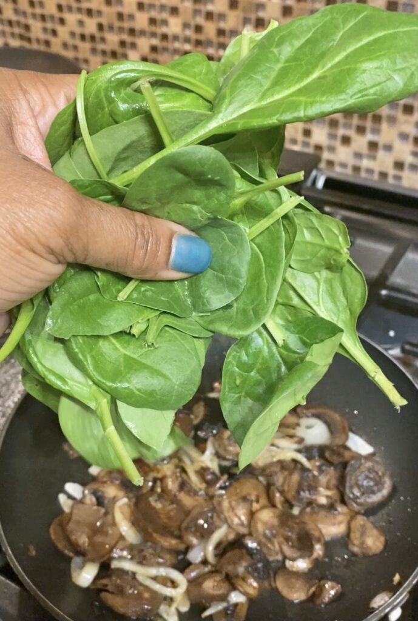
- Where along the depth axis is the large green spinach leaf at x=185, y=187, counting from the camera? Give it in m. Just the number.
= 0.376
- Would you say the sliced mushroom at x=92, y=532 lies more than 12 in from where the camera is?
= Yes
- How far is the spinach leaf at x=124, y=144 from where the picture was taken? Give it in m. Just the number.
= 0.393
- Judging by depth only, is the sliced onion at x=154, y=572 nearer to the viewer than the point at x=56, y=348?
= No
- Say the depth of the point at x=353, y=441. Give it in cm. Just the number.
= 59.4
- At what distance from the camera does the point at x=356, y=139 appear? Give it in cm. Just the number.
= 67.3
